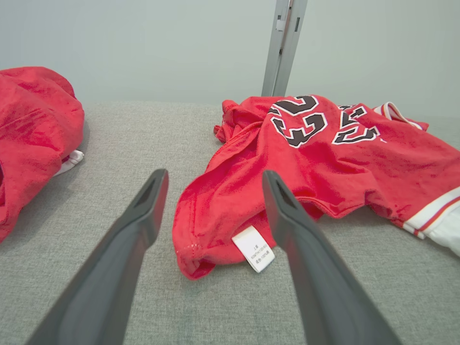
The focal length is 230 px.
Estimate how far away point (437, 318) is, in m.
0.161
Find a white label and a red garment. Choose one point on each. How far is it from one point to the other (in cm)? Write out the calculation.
White label: at (249, 241), depth ~ 19.0 cm
Red garment: at (8, 132), depth ~ 20.3 cm
Gap across the image ~ 23.1 cm
Depth gap = 20.3 - 19.0 = 1.3 cm
Total distance = sqrt(gap across the image**2 + depth gap**2) = sqrt(23.1**2 + 1.3**2) = 23.1 cm
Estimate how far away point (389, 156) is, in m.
0.230
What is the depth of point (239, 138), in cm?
25.7
